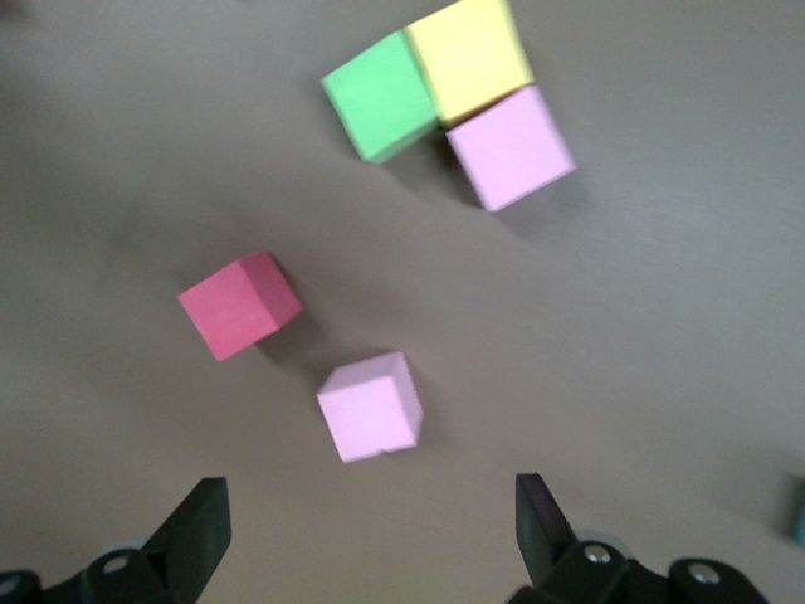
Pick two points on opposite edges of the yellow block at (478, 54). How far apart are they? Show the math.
Actual span ≈ 6.1 cm
Edge pixels: (427, 75), (518, 39)
Span in pixels = √((518 − 427)² + (75 − 39)²) = 98 px
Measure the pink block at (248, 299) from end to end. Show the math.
Actual span ≈ 7.9 cm
Edge pixels: (199, 330), (284, 278)
Span in pixels = √((284 − 199)² + (330 − 278)²) = 100 px
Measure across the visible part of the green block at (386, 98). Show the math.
Actual span ≈ 5.9 cm
Edge pixels: (343, 121), (423, 79)
Span in pixels = √((423 − 343)² + (121 − 79)²) = 90 px
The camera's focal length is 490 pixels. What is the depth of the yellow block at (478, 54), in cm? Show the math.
Distance from the camera = focal length × actual span / span in pixels = 490 × 6.1 / 98 = 30.5 cm
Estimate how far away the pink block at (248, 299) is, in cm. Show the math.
Distance from the camera = focal length × actual span / span in pixels = 490 × 7.9 / 100 = 38.7 cm
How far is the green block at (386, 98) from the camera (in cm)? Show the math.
Distance from the camera = focal length × actual span / span in pixels = 490 × 5.9 / 90 = 32.1 cm
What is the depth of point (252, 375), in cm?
44.2
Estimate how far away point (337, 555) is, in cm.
47.4
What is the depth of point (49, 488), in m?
0.498
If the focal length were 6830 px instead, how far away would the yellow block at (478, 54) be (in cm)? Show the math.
Distance from the camera = focal length × actual span / span in pixels = 6830 × 6.1 / 98 = 425.1 cm
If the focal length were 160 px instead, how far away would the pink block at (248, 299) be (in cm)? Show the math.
Distance from the camera = focal length × actual span / span in pixels = 160 × 7.9 / 100 = 12.6 cm
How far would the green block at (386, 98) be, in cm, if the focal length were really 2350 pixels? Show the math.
Distance from the camera = focal length × actual span / span in pixels = 2350 × 5.9 / 90 = 154.1 cm
